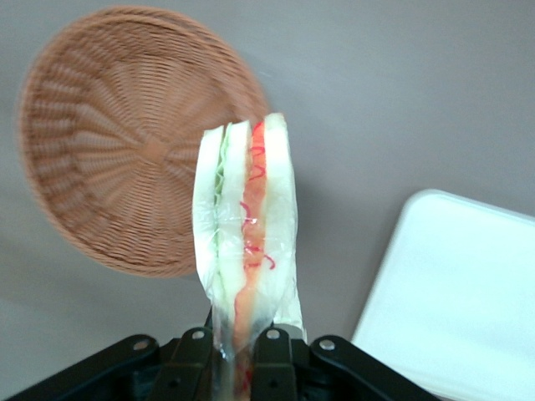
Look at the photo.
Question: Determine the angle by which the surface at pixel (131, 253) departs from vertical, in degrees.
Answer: 33°

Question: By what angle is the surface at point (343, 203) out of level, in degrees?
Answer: 0°

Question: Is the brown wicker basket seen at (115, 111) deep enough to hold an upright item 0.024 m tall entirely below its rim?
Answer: Yes

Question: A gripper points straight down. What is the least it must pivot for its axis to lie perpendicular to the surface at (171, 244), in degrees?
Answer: 51°

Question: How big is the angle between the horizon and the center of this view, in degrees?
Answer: 77°

